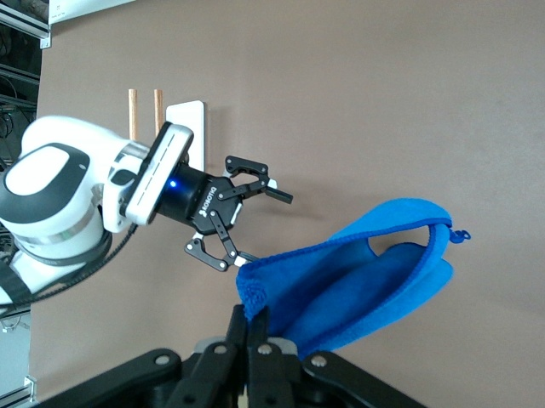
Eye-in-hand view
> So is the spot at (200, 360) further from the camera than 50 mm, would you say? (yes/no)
Yes.
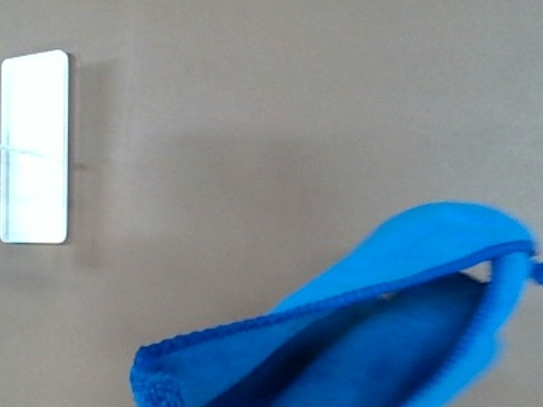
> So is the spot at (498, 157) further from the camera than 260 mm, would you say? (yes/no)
Yes.
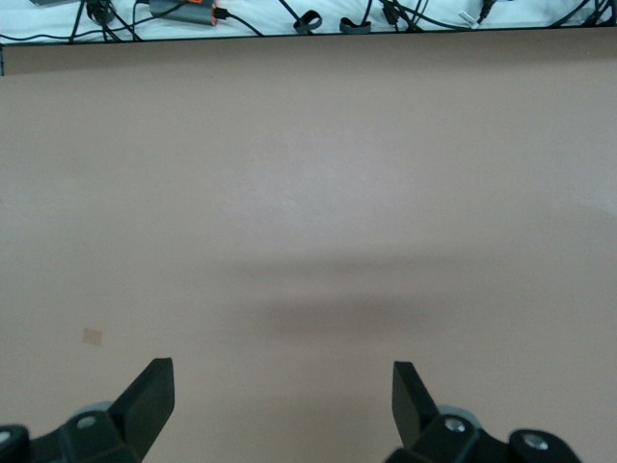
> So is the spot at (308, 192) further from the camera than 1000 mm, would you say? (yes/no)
No.
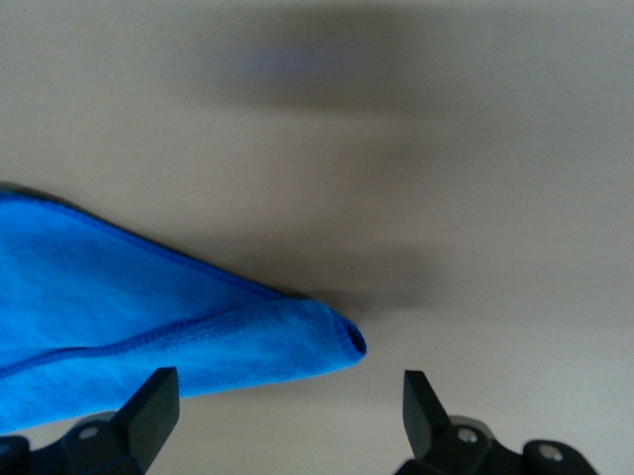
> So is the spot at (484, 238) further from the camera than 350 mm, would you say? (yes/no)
No.
